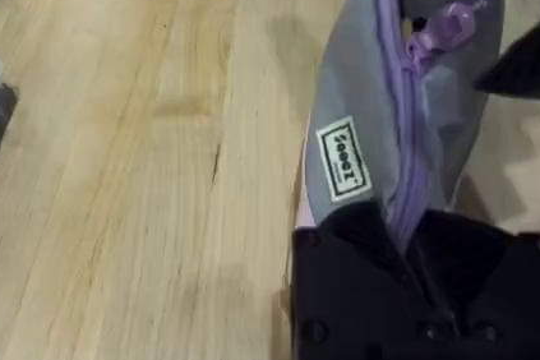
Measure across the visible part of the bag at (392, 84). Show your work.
Physical size ≈ 7.9 cm
Edges: (320, 67), (484, 107)
Apparent size = √((484 − 320)² + (107 − 67)²) = 169 px
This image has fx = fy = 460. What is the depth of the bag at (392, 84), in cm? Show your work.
Depth = focal length × physical size ÷ apparent size = 460 × 7.9 ÷ 169 = 21.5 cm
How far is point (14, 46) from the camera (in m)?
0.333
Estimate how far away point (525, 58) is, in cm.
16.0
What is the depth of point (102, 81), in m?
0.318
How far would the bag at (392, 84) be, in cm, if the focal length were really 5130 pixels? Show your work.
Depth = focal length × physical size ÷ apparent size = 5130 × 7.9 ÷ 169 = 239.8 cm
